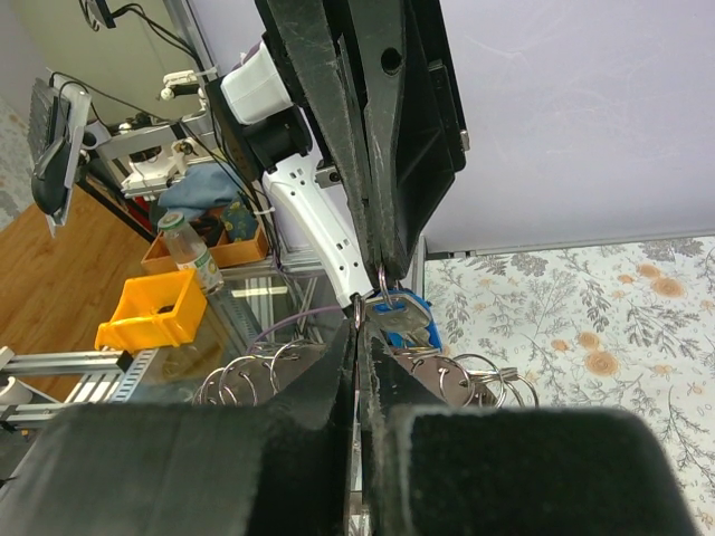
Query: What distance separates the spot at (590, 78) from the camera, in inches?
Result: 25.0 in
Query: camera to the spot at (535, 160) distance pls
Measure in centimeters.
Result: 72.7 cm
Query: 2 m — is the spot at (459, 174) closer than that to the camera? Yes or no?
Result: yes
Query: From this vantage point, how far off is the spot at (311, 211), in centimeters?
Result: 53.0 cm
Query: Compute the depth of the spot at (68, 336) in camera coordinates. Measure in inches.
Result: 70.7 in
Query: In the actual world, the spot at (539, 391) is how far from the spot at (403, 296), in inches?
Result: 18.4 in
